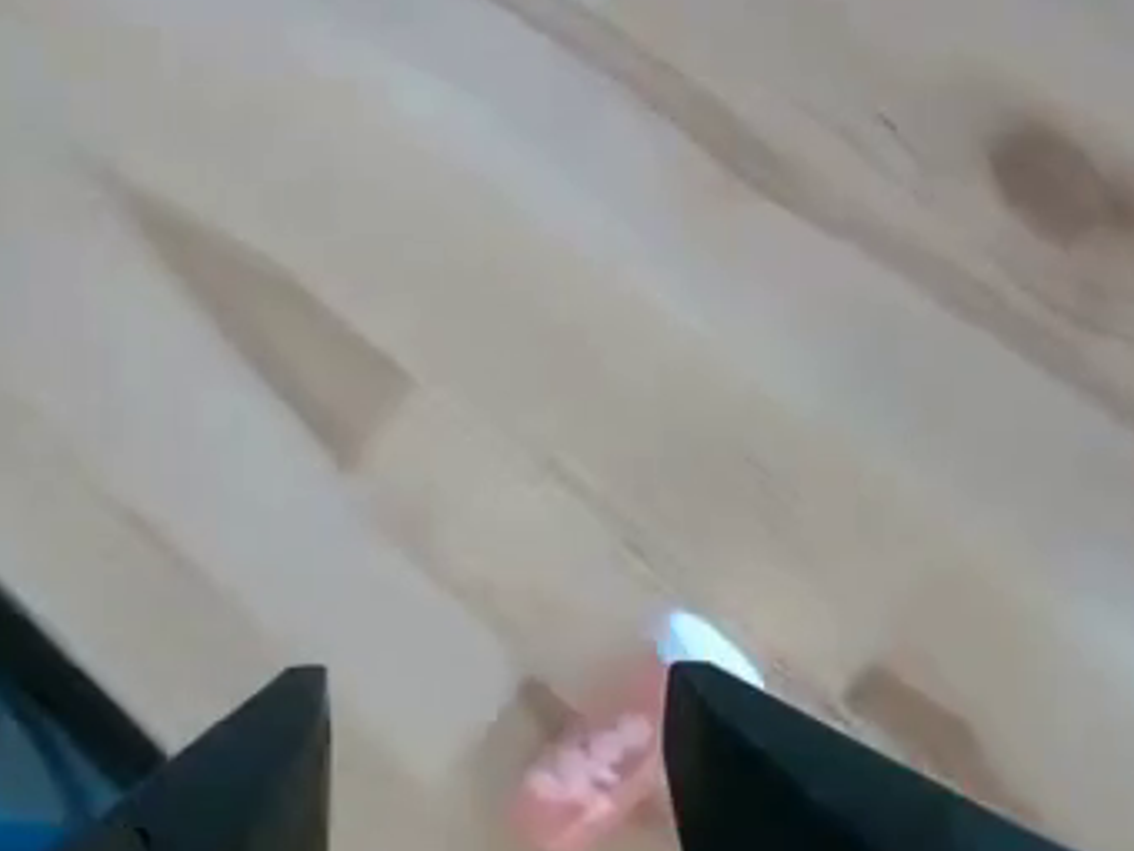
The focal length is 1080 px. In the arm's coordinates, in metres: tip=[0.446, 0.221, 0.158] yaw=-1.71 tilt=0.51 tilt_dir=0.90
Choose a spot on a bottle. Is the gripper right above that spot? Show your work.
Bottle: at (588, 775)
Spot straight below the gripper: (755, 539)
Error right in the image ~ -0.035 m
Error up in the image ~ -0.058 m
Image right, in the arm's axes = (cos(yaw), sin(yaw)) = (cos(-1.71), sin(-1.71)) = (-0.139, -0.990)
Image up, in the arm's axes = (-sin(yaw), cos(yaw)) = (0.990, -0.139)
Move = error right * image right + error up * image up = -0.035 * (-0.139, -0.990) + (-0.058) * (0.990, -0.139) = (-0.053, 0.043) m
Goal = tip + move = (0.446, 0.221) + (-0.053, 0.043) = (0.393, 0.264) m
Length of the move = sqrt((-0.053)**2 + 0.043**2) = 0.068 m
Lined up (within 0.02 m)? 0.068 >= 0.02, so no
